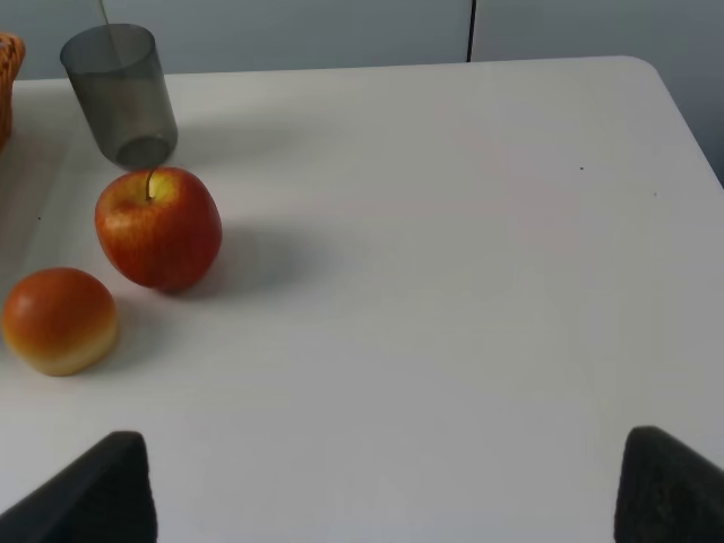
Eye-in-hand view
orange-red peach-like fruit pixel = (59,319)
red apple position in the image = (157,227)
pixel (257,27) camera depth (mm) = 733
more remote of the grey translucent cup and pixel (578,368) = grey translucent cup
